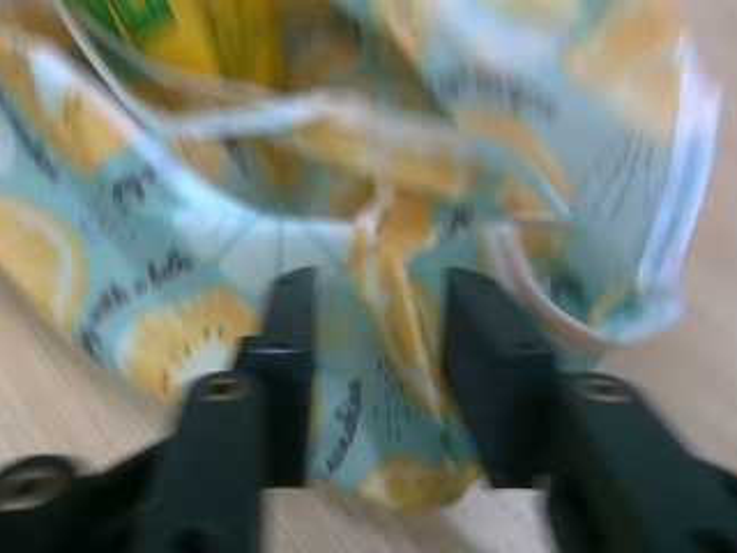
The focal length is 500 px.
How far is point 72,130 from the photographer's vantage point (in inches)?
4.95

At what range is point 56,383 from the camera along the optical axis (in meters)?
0.138

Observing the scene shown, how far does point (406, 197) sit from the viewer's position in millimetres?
125

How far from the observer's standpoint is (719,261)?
156 millimetres

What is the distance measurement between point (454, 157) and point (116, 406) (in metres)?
0.112

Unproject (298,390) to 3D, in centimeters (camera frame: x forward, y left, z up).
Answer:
(7.3, 1.0, -1.7)

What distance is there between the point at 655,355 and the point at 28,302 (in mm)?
186

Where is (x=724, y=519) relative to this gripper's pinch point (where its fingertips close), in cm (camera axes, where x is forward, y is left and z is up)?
(-6.2, -3.3, -1.5)

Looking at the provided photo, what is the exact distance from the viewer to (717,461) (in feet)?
0.418

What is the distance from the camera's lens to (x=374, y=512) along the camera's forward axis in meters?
0.107

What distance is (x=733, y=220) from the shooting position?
163 millimetres

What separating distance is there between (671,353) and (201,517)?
5.38 inches

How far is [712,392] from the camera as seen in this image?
0.136 meters

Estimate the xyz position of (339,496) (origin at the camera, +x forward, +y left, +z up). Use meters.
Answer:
(0.118, 0.007, -0.052)

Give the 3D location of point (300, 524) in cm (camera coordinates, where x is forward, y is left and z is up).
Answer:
(11.9, 1.7, -6.0)

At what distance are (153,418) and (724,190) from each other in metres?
0.188

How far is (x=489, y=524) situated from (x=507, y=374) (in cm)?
6.1

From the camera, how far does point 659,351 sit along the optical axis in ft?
0.465

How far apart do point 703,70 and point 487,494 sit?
180mm
